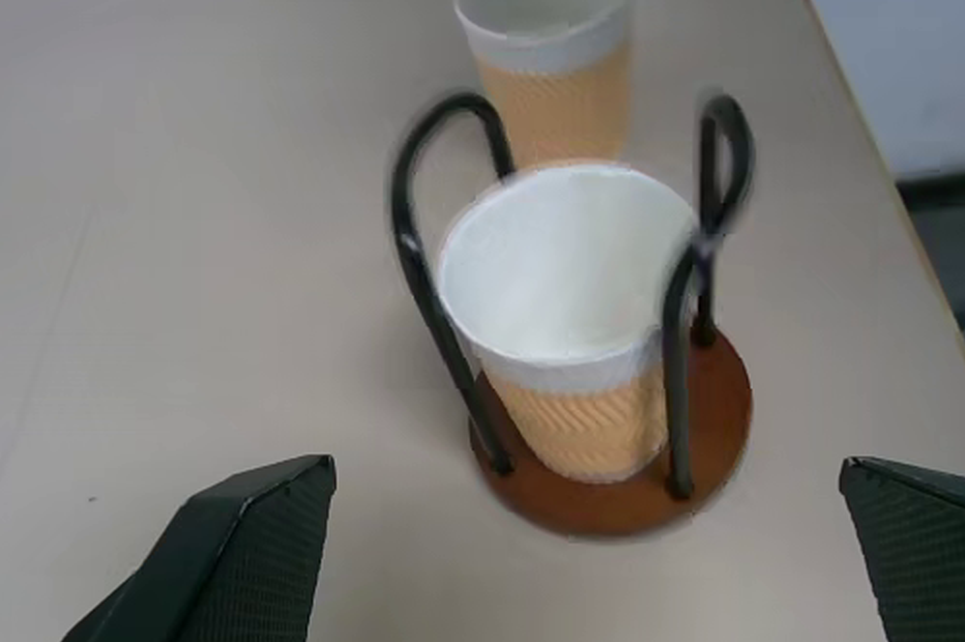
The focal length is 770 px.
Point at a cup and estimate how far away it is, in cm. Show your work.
Position in the image: (577, 70)
Edge pixels: (476, 60), (629, 60)
Size in pixels = 629 − 476 = 153 px
Physical size ≈ 6.2 cm
Depth = focal length × physical size / size in pixels = 770 × 6.2 / 153 = 31.2 cm
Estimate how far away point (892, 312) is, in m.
0.296
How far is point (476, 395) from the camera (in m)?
0.231
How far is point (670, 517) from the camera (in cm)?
26.1
